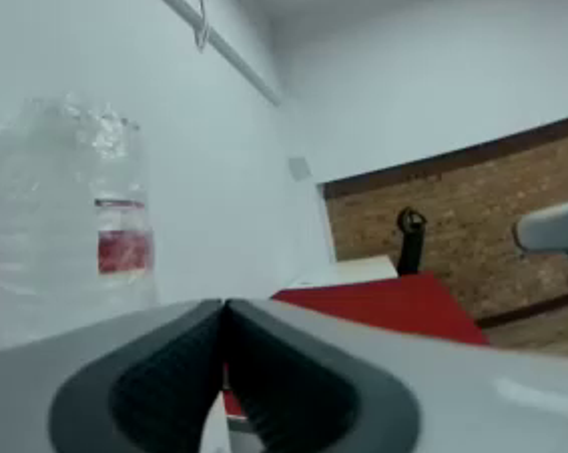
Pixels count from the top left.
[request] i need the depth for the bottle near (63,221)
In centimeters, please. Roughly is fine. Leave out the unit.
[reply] 30
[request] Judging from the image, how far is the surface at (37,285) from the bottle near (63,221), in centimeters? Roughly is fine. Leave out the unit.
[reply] 8
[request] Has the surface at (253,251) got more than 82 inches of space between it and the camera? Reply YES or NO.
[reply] NO
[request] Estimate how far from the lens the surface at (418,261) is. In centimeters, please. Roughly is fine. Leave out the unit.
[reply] 175
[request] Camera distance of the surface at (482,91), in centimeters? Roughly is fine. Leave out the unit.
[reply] 190
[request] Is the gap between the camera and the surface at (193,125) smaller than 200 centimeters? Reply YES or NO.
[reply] YES
